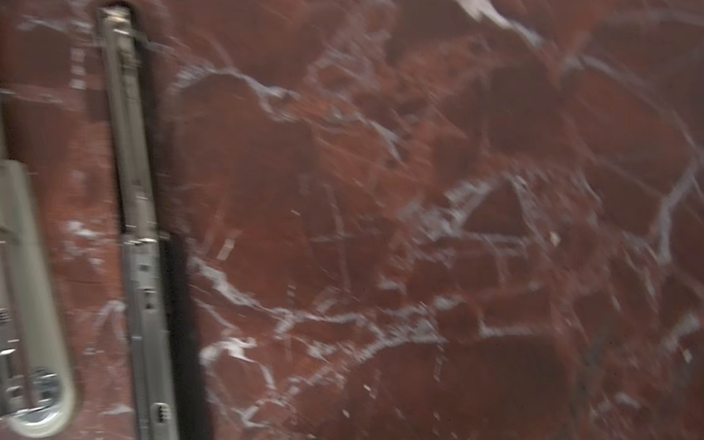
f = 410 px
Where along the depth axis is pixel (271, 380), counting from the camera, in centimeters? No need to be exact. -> 23 cm
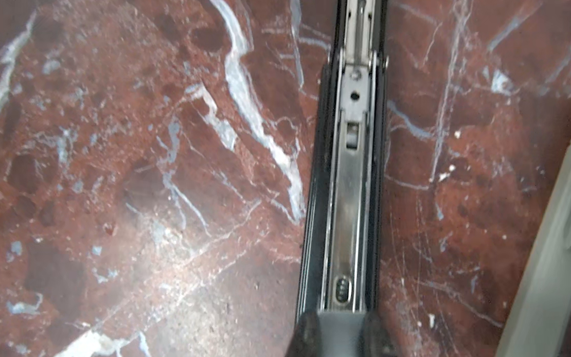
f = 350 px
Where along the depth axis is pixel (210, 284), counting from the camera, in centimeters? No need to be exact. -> 17 cm
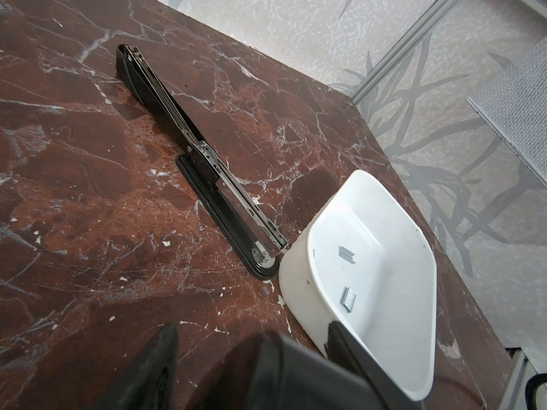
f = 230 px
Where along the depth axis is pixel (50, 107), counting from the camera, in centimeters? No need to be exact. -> 19 cm
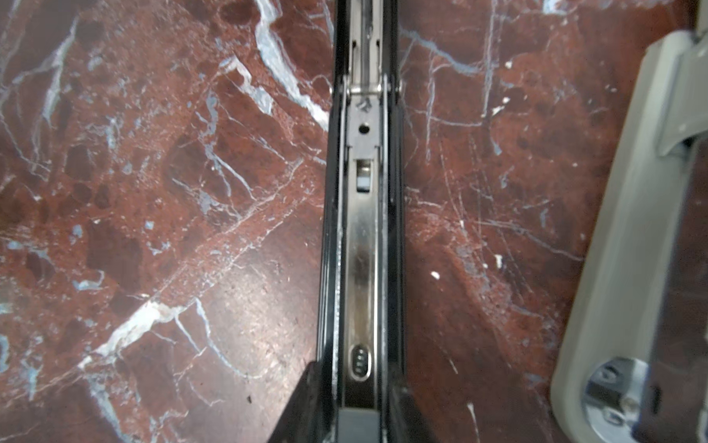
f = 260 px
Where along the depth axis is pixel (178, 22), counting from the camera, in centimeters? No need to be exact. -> 14 cm
